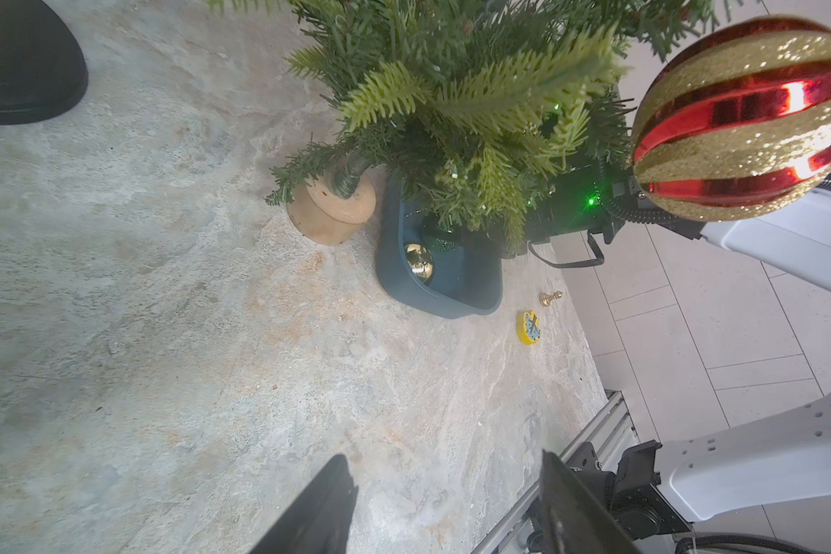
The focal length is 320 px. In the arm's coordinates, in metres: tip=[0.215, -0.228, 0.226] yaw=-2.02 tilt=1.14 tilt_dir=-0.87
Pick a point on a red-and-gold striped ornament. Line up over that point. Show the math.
Red-and-gold striped ornament: pixel (747, 117)
Spot straight below the gripper: (250, 466)
Offset right in the picture ≈ 0.068 m
Offset up in the picture ≈ 0.108 m
Picture right, in the arm's axes = (cos(yaw), sin(yaw)) = (cos(-2.02), sin(-2.02)) = (-0.434, -0.901)
Picture up, in the arm's axes = (-sin(yaw), cos(yaw)) = (0.901, -0.434)
Move = offset right × picture right + offset up × picture up = 0.068 × (-0.434, -0.901) + 0.108 × (0.901, -0.434) = (0.068, -0.108) m
New position = tip + move = (0.215, -0.228) + (0.068, -0.108) = (0.283, -0.336) m
Length of the move = √(0.068² + (-0.108)²) = 0.128 m
Lined up to begin with (within 0.02 m)? 0.128 ≥ 0.02, so no
